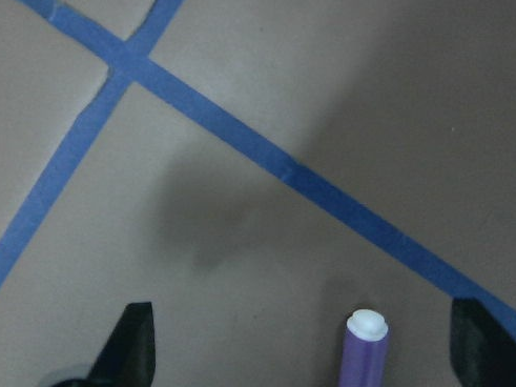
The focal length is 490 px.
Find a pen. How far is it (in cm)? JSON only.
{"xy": [367, 333], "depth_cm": 18.0}
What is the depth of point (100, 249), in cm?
19.1
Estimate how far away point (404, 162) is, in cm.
18.0
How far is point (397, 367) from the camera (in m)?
0.195
